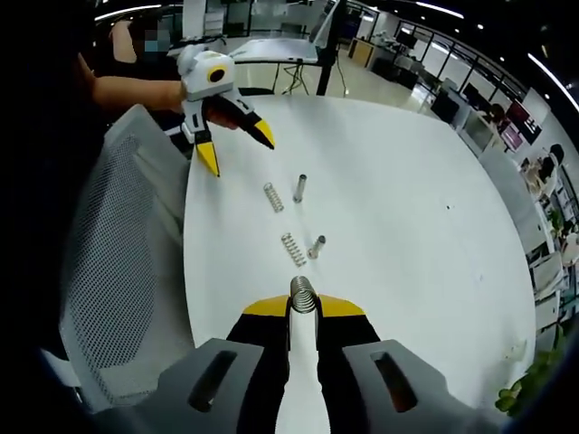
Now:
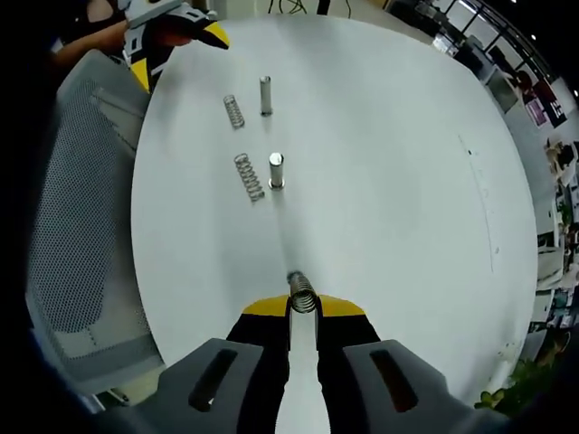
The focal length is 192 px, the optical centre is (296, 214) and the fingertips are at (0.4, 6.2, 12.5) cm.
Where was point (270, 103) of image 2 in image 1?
[301, 193]
